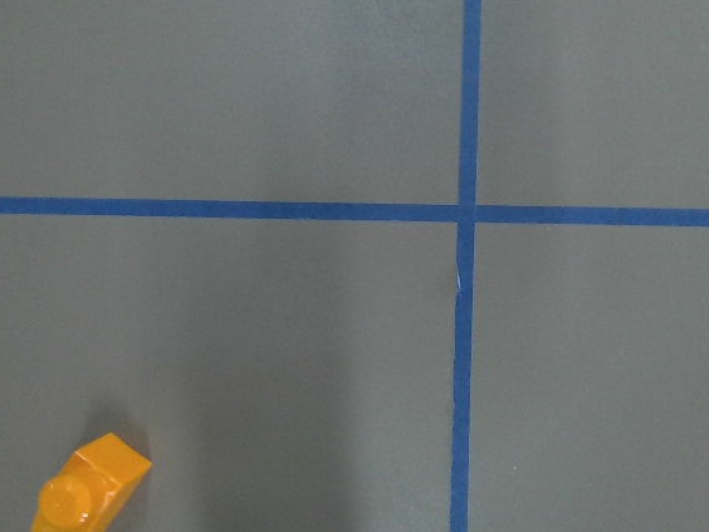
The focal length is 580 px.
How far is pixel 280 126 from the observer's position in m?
0.338

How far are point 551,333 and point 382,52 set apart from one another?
0.615 ft

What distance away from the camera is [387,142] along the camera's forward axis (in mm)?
334

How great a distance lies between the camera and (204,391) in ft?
1.108

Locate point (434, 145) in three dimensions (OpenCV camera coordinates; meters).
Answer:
(0.046, -0.069, 0.332)

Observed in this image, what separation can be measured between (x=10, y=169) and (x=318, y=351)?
211 mm

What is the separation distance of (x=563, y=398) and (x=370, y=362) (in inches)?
4.38

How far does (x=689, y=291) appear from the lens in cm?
32.1

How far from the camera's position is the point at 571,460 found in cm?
32.3

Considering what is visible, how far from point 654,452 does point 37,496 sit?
35.7 centimetres

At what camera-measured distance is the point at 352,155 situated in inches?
13.20

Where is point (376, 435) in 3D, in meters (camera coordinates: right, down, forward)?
(0.013, 0.097, 0.330)

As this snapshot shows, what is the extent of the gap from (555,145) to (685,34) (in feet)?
0.317

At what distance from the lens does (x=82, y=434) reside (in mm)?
342

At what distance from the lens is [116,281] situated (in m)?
0.343

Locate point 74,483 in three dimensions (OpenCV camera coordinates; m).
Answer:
(-0.138, 0.107, 0.288)

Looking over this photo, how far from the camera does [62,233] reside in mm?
345

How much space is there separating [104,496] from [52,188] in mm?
177
